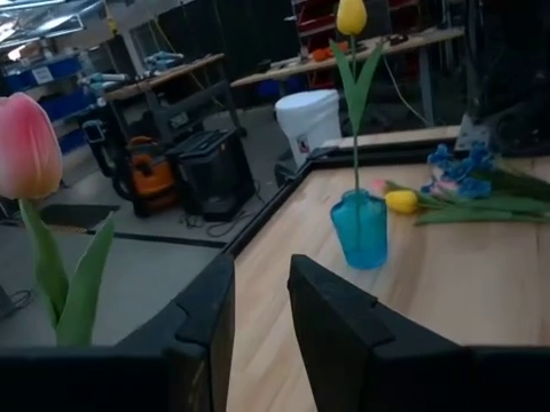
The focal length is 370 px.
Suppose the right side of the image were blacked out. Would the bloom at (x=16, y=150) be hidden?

no

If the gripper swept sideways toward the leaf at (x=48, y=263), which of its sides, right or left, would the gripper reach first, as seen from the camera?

right

